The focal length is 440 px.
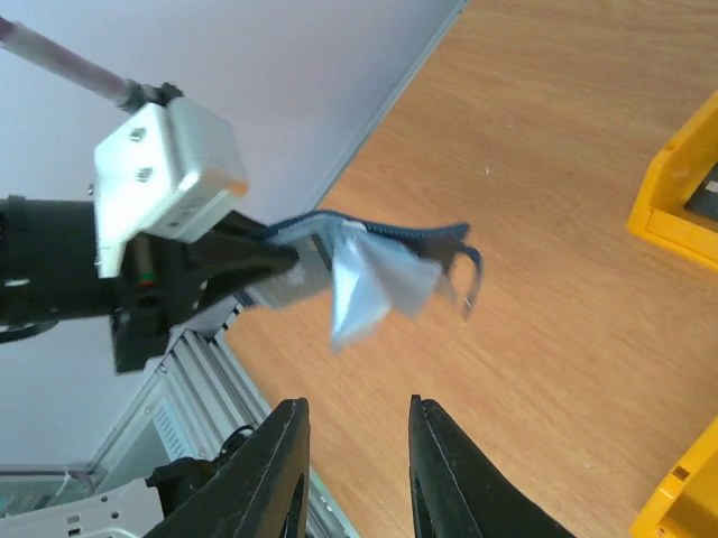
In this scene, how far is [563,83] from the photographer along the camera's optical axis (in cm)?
49.9

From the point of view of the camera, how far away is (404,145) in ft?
1.967

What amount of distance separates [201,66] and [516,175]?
39.3cm

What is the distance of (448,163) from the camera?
548mm

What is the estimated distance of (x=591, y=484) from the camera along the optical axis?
0.352 meters

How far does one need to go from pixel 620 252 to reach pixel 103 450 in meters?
0.775

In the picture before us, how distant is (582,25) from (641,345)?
38.1 centimetres

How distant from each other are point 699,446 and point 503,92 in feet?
1.397

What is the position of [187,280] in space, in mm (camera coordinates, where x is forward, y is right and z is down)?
(201, -77, 7)

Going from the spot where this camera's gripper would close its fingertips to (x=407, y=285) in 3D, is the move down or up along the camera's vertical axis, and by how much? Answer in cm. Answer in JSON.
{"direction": "up", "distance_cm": 2.3}

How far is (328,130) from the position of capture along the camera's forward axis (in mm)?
681

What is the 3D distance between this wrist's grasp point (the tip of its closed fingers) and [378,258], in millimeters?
153

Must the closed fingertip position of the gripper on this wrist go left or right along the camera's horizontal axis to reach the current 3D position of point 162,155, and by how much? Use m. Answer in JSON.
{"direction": "left", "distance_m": 0.069}

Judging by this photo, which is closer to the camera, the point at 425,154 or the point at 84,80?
the point at 84,80

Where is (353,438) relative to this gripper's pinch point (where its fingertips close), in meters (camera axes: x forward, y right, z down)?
(0.387, -0.003, 0.156)

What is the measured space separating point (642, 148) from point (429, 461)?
1.525ft

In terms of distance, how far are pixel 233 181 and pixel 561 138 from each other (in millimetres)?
425

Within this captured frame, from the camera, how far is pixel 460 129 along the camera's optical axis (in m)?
0.556

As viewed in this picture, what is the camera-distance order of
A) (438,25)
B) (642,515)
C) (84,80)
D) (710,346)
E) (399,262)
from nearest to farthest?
(84,80), (399,262), (642,515), (710,346), (438,25)

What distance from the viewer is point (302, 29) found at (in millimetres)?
582

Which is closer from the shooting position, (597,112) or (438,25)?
(597,112)

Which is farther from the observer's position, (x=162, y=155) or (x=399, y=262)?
(x=399, y=262)

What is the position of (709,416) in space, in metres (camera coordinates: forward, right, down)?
(0.328, 0.266, 0.113)

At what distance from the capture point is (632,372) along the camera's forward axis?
36.5 centimetres

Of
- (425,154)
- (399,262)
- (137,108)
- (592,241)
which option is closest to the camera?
(137,108)

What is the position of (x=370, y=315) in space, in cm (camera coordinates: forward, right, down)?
(23.5, 0.8, 2.6)

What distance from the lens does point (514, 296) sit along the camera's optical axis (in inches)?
17.42
